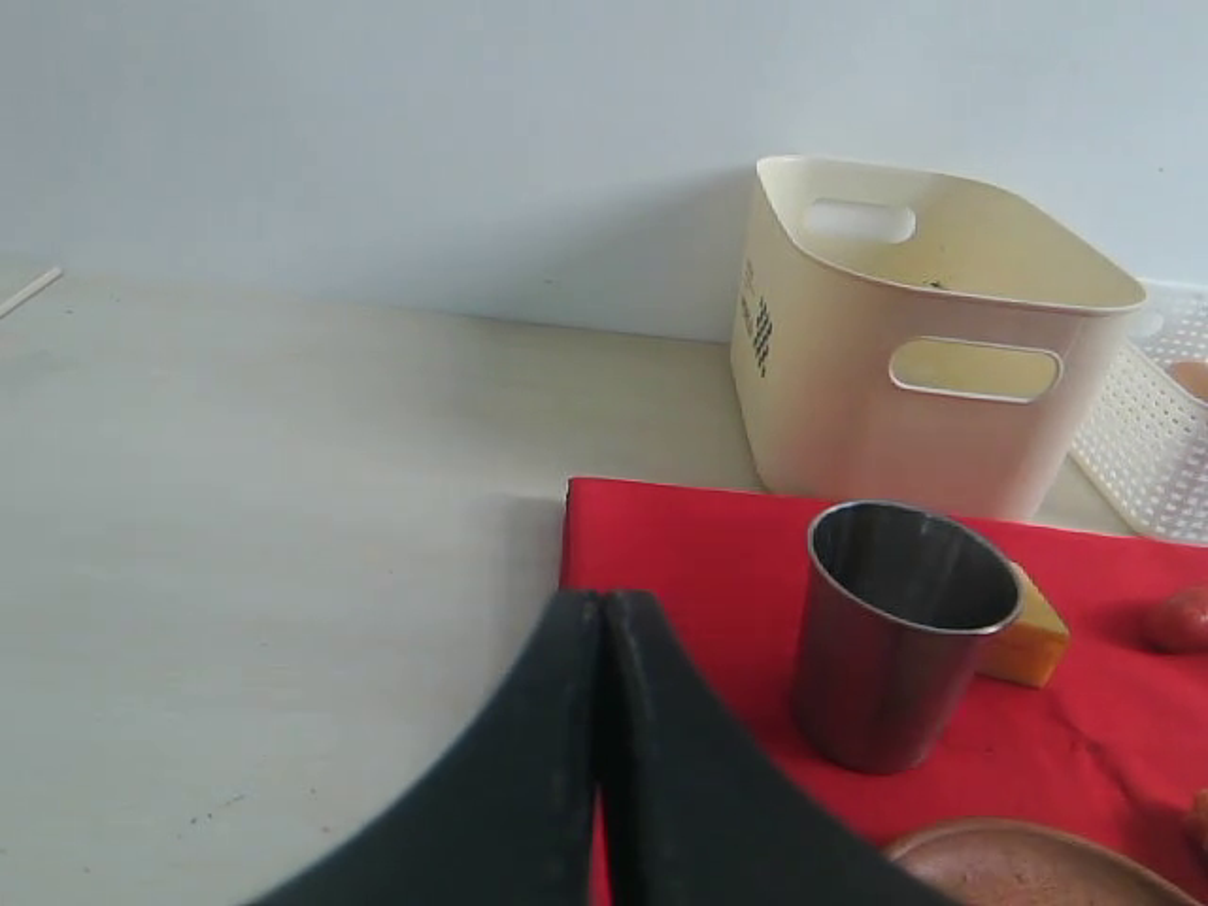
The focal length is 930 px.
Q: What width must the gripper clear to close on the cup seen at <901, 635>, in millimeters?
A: 63 mm.
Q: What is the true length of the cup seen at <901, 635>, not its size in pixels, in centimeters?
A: 9.6 cm.
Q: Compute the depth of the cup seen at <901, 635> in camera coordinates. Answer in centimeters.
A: 31.1 cm.
